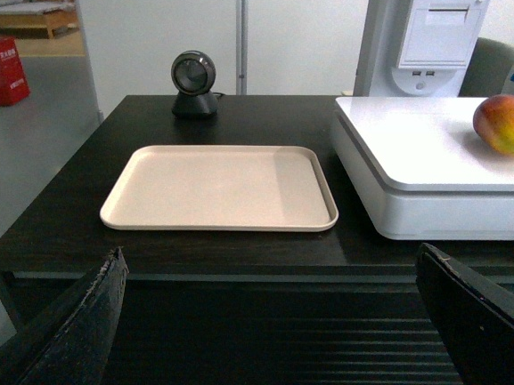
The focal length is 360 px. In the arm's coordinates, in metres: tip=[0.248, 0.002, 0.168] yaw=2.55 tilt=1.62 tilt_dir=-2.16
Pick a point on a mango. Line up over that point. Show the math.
Mango: at (496, 124)
Spot straight below the gripper: below the picture
Offset right in the picture ≈ 0.292 m
Offset up in the picture ≈ 0.309 m
Picture right, in the arm's axes = (cos(yaw), sin(yaw)) = (cos(2.55), sin(2.55)) = (-0.830, 0.558)
Picture up, in the arm's axes = (-sin(yaw), cos(yaw)) = (-0.558, -0.830)
Move = offset right * picture right + offset up * picture up = 0.292 * (-0.830, 0.558) + 0.309 * (-0.558, -0.830) = (-0.415, -0.094) m
Goal = tip + move = (0.248, 0.002) + (-0.415, -0.094) = (-0.167, -0.092) m
Distance to move = sqrt((-0.415)^2 + (-0.094)^2) = 0.426 m
Already lined up (within 0.02 m)? 0.426 >= 0.02, so no
